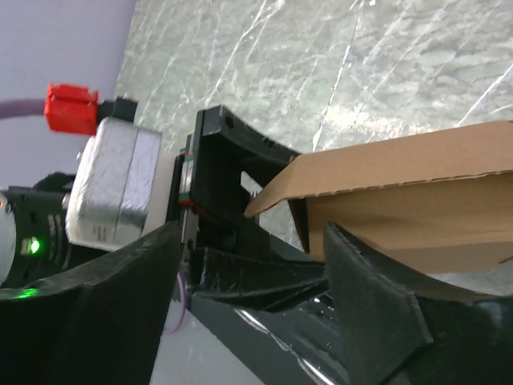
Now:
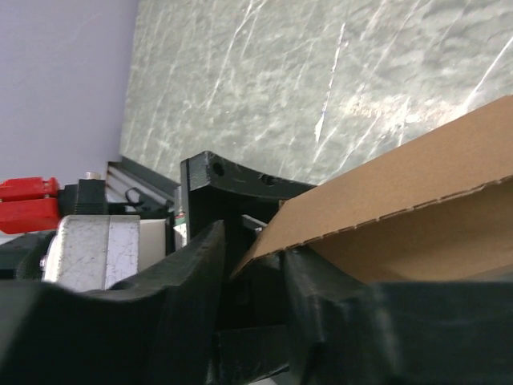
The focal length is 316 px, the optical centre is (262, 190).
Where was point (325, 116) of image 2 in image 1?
[323, 128]
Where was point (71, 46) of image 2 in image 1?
[65, 23]
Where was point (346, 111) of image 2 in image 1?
[343, 126]
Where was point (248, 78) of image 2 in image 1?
[251, 82]
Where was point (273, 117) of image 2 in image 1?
[273, 122]
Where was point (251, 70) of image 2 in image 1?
[254, 75]
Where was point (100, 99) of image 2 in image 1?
[89, 81]
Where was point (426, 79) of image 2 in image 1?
[418, 108]
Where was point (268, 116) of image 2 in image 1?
[268, 121]
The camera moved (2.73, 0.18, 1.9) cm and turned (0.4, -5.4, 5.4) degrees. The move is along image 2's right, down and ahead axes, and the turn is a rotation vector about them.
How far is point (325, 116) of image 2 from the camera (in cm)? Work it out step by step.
Same point in image 1: (323, 128)
Lens distortion: small
Without the rotation = (323, 128) rotated by (-0.4, 5.4, -5.4) degrees = (348, 122)
Parallax in x = 348 − 325 = 23 px
Pixels from centre = 348 − 262 = 86 px
Depth = (focal length × move right − pixels from centre × move ahead) ÷ parallax = (316 × 2.73 − 86 × 1.9) ÷ 23 = (862.68 − 163.4) ÷ 23 = 699.28 ÷ 23 = 30.4 cm
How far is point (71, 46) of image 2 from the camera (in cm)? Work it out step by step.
Same point in image 1: (65, 23)
Lens distortion: small
Without the rotation = (65, 23) rotated by (-0.4, 5.4, -5.4) degrees = (91, 51)
Parallax in x = 91 − 71 = 20 px
Pixels from centre = 91 − 262 = -171 px
Depth = (focal length × move right − pixels from centre × move ahead) ÷ parallax = (316 × 2.73 − (-171) × 1.9) ÷ 20 = (862.68 − (-324.9)) ÷ 20 = 1187.58 ÷ 20 = 59.4 cm
